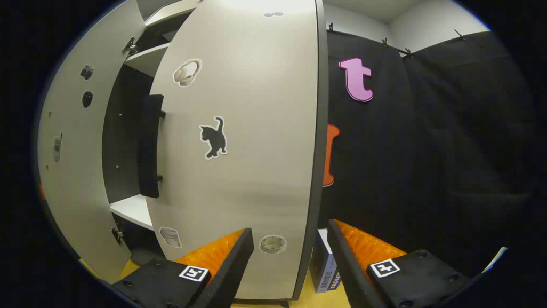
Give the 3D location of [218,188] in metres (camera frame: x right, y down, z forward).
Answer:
(-0.078, 0.055, 0.226)

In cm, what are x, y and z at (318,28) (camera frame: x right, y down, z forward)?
(7.7, -26.7, 22.5)

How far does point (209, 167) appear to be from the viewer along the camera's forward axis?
22.3 centimetres

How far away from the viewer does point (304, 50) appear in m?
0.224

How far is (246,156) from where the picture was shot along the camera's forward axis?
22.3 cm

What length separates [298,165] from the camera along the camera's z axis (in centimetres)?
23.1

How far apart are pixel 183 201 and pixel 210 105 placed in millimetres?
167

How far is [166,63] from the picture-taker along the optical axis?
204 millimetres

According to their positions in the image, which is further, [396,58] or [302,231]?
[396,58]

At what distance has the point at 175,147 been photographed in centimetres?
21.7

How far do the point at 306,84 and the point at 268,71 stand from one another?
58mm

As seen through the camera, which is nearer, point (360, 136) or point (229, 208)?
point (229, 208)

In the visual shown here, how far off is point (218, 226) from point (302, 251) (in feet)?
0.495

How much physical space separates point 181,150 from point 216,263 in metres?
0.186

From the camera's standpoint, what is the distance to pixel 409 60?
2.163 ft

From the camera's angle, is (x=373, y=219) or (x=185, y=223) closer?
(x=185, y=223)

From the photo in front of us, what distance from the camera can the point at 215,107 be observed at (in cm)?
21.6

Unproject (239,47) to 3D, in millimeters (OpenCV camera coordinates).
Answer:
(-57, -188, 214)

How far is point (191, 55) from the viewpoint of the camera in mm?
207

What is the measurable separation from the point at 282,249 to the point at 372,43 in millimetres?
1243

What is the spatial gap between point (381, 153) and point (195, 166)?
0.785 meters
